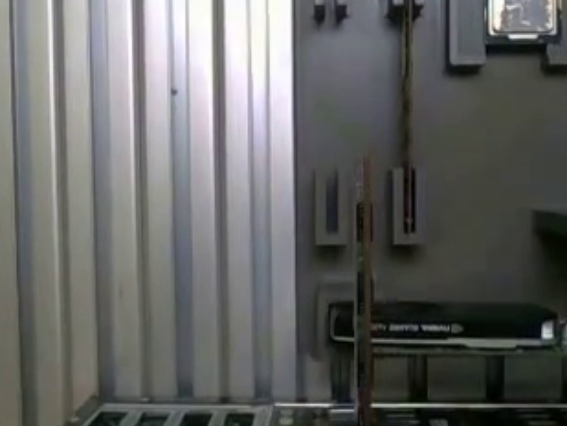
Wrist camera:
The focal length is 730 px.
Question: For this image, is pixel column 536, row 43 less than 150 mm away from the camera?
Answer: no

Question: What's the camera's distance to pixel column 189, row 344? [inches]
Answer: 14 in

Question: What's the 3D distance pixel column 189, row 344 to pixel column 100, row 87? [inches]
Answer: 5 in

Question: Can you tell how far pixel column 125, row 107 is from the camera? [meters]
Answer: 0.36 m

